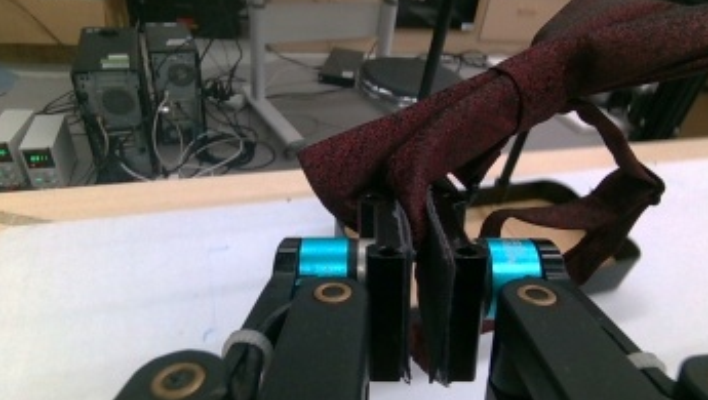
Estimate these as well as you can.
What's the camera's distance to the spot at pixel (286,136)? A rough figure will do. I'd say 66 in.
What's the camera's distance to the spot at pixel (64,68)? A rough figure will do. I'd say 83 in.
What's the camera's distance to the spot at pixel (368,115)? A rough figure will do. I'd say 80 in.
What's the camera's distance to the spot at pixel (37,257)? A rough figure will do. I'd say 11 in.
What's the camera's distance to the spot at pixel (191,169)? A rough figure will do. I'd say 59 in.
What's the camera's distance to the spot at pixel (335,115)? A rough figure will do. I'd say 79 in.
